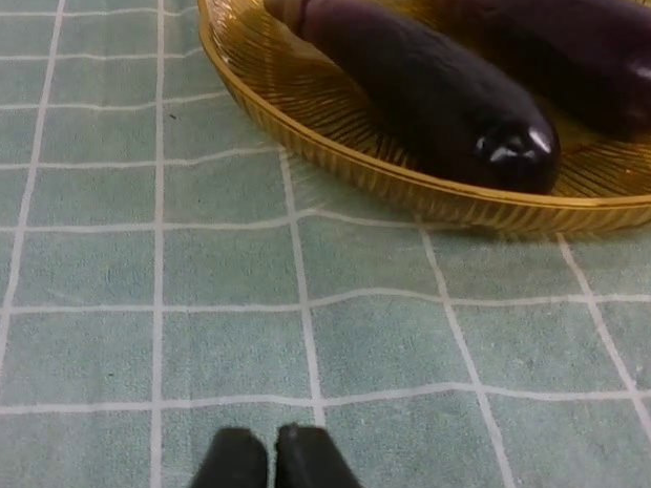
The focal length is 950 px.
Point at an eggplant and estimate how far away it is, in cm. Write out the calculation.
Location: (475, 131)
Edges: (384, 127), (447, 36)
Span in the image = sqrt((447 - 384)^2 + (127 - 36)^2) = 111 px
Real span ≈ 4.0 cm
Distance from the camera = focal length * real span / span in the image = 950 * 4.0 / 111 = 34.2 cm
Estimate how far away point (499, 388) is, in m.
0.277
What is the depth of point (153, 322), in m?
0.294
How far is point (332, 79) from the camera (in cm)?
40.5
